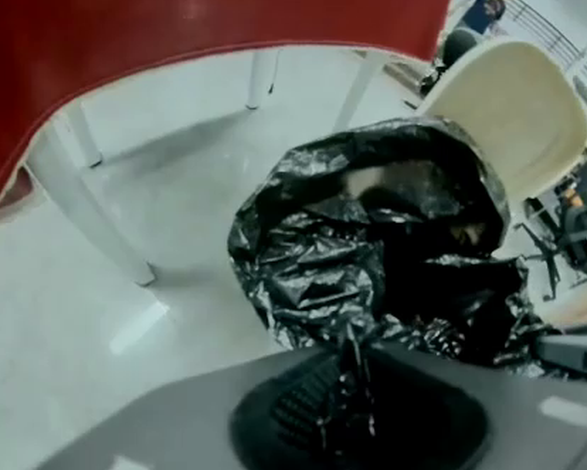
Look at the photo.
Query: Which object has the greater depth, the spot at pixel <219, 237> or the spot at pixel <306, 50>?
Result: the spot at pixel <306, 50>
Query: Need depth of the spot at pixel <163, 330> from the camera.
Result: 48.0 cm
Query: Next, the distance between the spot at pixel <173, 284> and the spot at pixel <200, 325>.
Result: 12.8 cm
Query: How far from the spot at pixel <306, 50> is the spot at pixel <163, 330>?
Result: 241.2 cm
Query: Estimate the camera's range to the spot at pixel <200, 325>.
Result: 50.3 cm
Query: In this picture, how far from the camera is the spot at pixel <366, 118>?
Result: 125.5 cm
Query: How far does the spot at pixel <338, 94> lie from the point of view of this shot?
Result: 133.0 cm
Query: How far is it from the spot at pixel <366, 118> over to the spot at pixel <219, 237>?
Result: 121.0 cm
